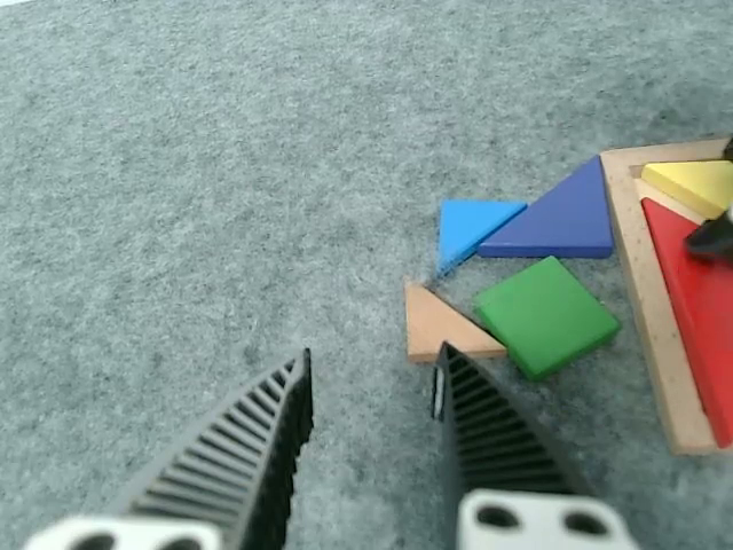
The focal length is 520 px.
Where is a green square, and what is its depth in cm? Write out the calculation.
Pixel: (541, 312)
Edges: (513, 276), (578, 356)
Span in the image = √((578 - 513)² + (356 - 276)²) = 103 px
Actual span ≈ 3.2 cm
Depth = focal length · actual span / span in the image = 520 · 3.2 / 103 = 16.2 cm
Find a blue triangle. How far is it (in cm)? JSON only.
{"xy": [566, 224], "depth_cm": 19.3}
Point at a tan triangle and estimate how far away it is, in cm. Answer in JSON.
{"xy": [433, 321], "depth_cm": 17.8}
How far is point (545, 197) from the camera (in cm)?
20.1
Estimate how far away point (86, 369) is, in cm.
18.2
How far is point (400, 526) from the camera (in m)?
0.151
